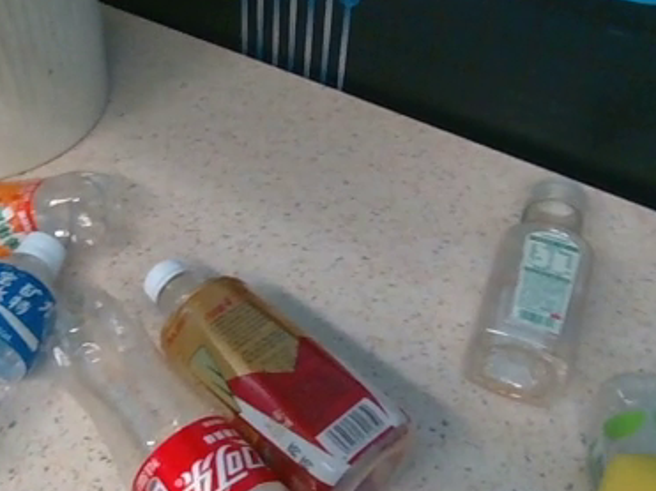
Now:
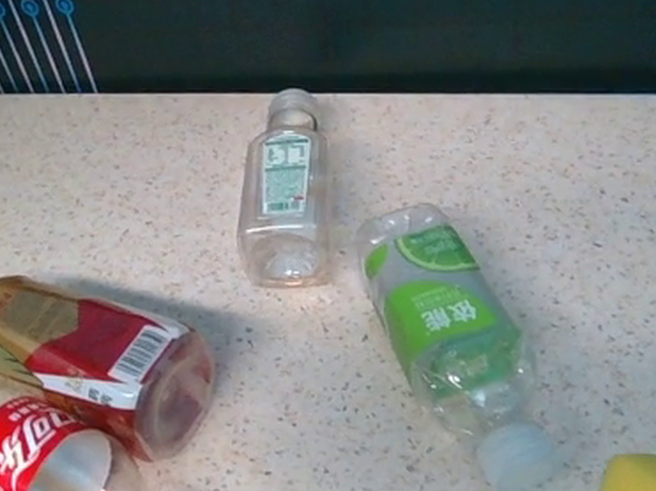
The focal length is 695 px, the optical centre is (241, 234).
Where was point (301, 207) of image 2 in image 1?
[556, 328]
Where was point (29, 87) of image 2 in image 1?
[273, 58]
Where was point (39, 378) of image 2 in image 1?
[239, 404]
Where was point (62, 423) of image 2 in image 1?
[253, 464]
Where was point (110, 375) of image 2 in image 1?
[317, 439]
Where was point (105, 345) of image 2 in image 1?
[318, 401]
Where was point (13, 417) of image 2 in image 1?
[208, 439]
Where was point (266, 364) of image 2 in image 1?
[454, 470]
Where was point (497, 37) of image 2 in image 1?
out of view
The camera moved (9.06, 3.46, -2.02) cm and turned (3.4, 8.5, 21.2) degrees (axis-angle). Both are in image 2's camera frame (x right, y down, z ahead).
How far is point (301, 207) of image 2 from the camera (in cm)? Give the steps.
In image 1: (556, 328)
Lens distortion: small
Corrected for the turn = (556, 328) rotated by (-3.4, -8.5, -21.2) degrees = (461, 267)
Disparity in x = 461 - 301 = 160 px
Pixels from centre = 461 - 241 = 220 px
Depth = (focal length × move right - pixels from centre × move ahead) / disparity = (695 × 9.06 - 220 × (-2.02)) / 160 = (6296.7 - (-444.4)) / 160 = 6741.1 / 160 = 42.1 cm
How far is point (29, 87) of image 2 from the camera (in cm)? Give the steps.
In image 1: (273, 58)
Lens distortion: small
Corrected for the turn = (273, 58) rotated by (-3.4, -8.5, -21.2) degrees = (114, 118)
Disparity in x = 114 - 29 = 85 px
Pixels from centre = 114 - 241 = -127 px
Depth = (focal length × move right - pixels from centre × move ahead) / disparity = (695 × 9.06 - (-127) × (-2.02)) / 85 = (6296.7 - 256.54) / 85 = 6040.16 / 85 = 71.1 cm
